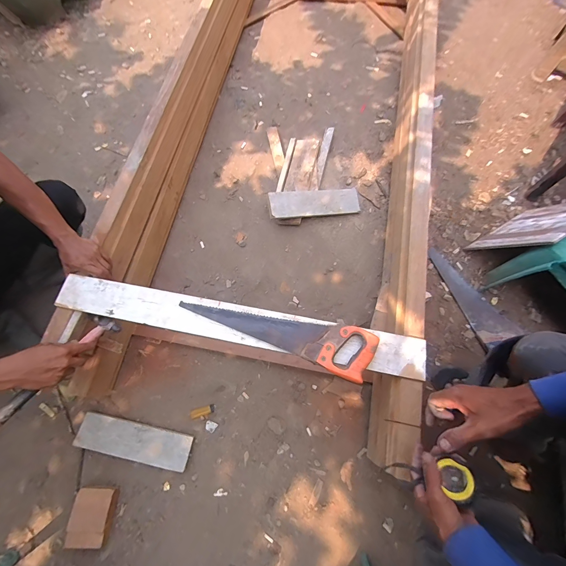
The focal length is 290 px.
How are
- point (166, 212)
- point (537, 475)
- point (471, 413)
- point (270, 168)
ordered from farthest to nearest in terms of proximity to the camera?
1. point (270, 168)
2. point (166, 212)
3. point (537, 475)
4. point (471, 413)

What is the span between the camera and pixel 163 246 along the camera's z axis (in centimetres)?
106.5

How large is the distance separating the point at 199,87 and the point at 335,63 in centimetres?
62.1

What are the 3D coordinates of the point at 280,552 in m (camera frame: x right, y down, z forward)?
(-0.007, 0.710, 0.773)

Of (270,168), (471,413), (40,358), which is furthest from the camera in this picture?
(270,168)

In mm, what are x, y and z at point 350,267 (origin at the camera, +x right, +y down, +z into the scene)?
(238, -55, 1033)

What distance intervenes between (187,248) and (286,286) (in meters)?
0.399

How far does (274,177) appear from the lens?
114.8 centimetres

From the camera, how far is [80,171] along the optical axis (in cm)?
115.3

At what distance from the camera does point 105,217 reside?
818 millimetres

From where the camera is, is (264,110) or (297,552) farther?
(264,110)

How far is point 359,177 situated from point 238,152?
493 millimetres

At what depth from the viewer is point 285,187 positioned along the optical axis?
1.083 metres

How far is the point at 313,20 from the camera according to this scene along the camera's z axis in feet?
4.601

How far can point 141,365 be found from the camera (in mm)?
955

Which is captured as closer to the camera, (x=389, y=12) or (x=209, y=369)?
(x=209, y=369)

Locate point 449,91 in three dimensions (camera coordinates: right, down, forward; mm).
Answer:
(679, -782, 1199)

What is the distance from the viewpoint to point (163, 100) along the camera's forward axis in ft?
3.032

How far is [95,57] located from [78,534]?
1780 millimetres

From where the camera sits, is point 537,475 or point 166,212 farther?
point 166,212

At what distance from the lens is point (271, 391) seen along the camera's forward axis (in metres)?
0.906

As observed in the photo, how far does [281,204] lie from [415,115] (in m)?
0.479

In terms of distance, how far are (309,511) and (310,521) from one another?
0.024 metres
